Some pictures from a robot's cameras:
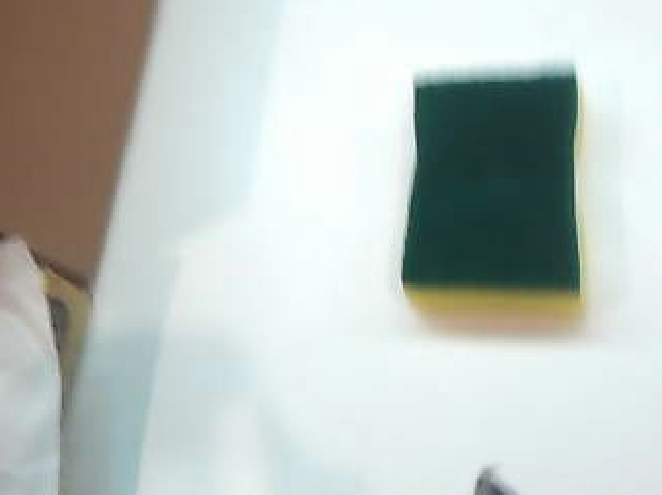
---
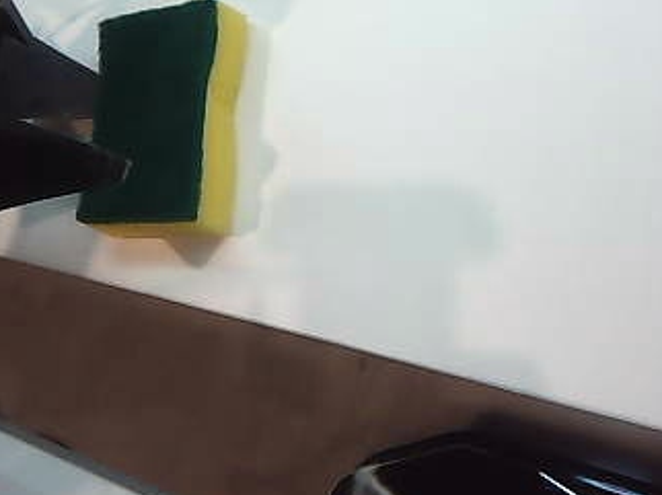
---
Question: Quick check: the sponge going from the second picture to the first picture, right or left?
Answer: right

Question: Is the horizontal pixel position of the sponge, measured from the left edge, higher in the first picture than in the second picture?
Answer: yes

